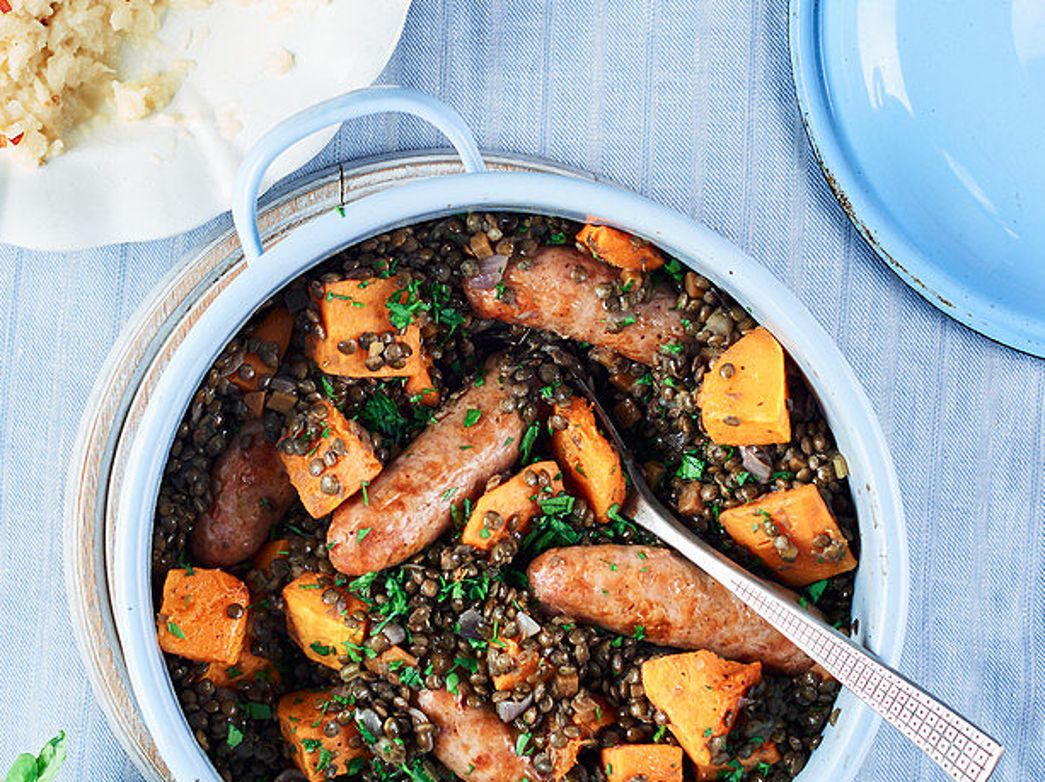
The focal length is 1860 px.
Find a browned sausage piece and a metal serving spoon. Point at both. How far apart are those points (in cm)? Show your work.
Browned sausage piece: at (658, 603), depth ≈ 64.8 cm
Metal serving spoon: at (815, 632), depth ≈ 61.2 cm
Offset in the image plane ≈ 4.7 cm
Depth offset = 64.8 - 61.2 = 3.6 cm
Straight-line distance = sqrt(offset in the image plane^2 + depth offset^2) = sqrt(4.7^2 + 3.6^2) = 5.9 cm
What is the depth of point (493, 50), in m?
0.713
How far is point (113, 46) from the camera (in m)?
0.666
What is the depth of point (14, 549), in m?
0.712
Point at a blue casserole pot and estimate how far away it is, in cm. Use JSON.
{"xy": [870, 583], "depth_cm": 62.9}
